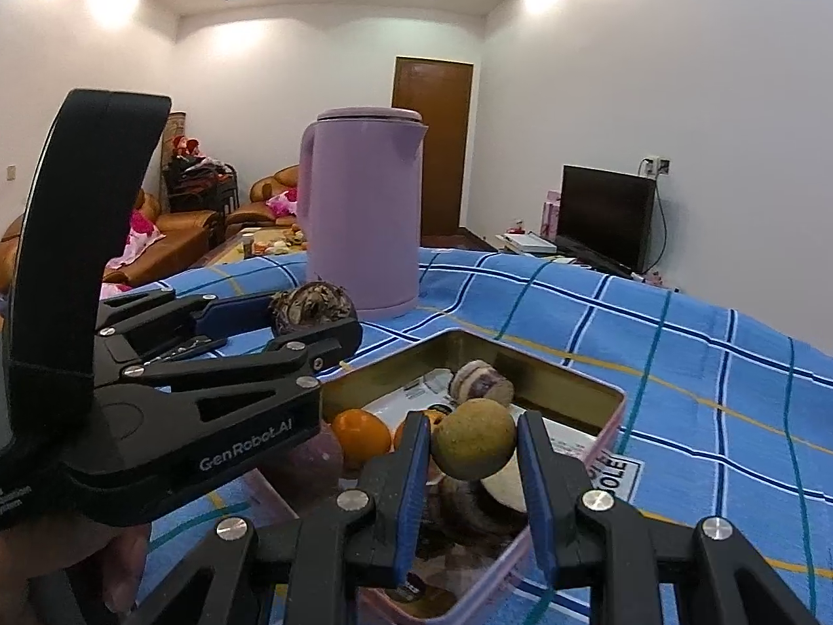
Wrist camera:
<question>In this picture, how far from the camera is the small round yellow-green fruit at (474, 440)? No need to be exact. Say it as you would aloud.</question>
<answer>Four inches.</answer>
<question>Not the length, the width: how wide is the small round yellow-green fruit at (474, 440)? No need to be exact. Say it as you would aloud.</question>
<answer>One inch.</answer>
<question>Give me the range from the camera to the lilac kettle at (361, 156). No need to be exact. Say it as you would aloud.</question>
<answer>Fifteen inches.</answer>
